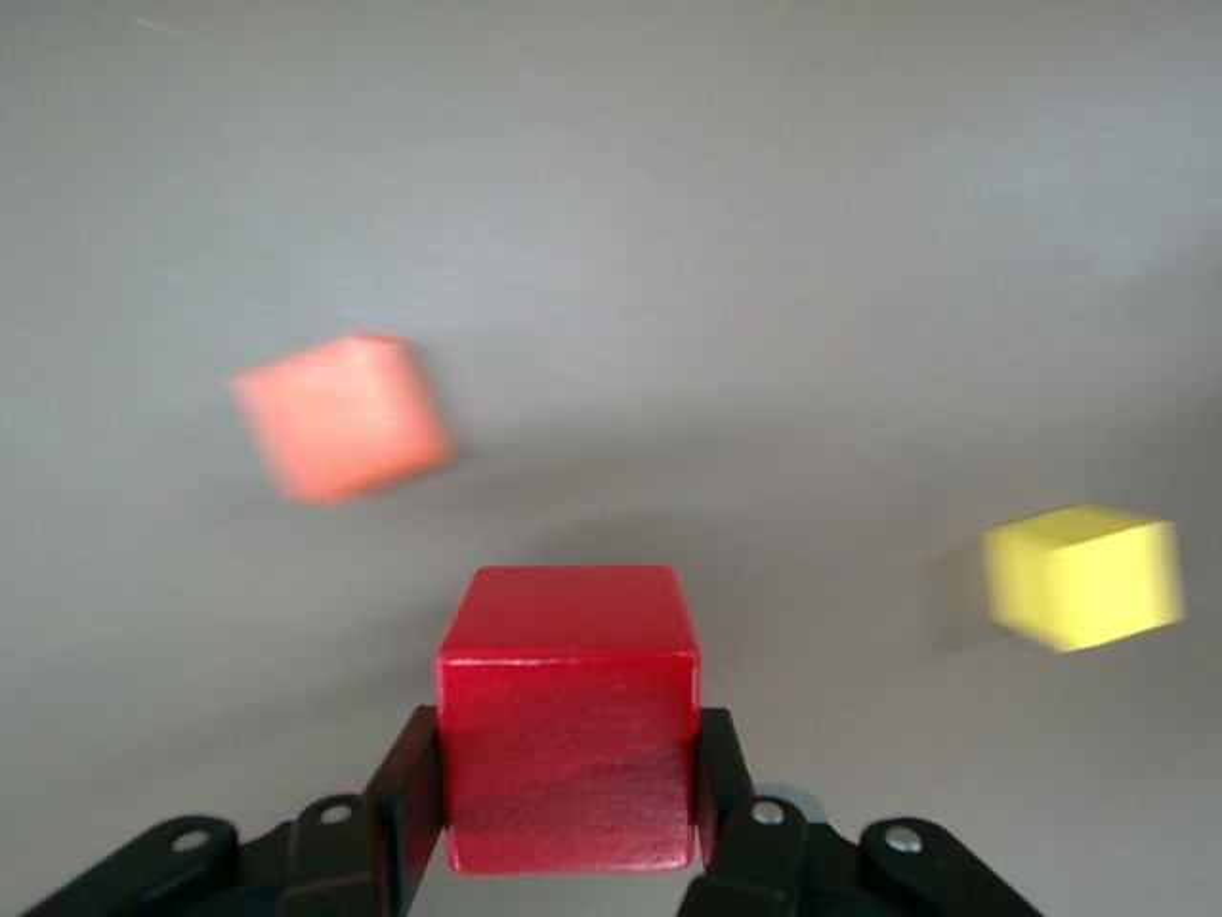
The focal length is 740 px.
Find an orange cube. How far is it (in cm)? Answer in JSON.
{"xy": [340, 415], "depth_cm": 27.2}
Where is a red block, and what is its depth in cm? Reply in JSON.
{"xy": [566, 663], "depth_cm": 14.5}
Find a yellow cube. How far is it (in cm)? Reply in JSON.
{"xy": [1083, 577], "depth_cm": 32.1}
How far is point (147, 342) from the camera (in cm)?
29.8
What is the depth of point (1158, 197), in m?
0.360
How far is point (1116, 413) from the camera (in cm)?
37.2
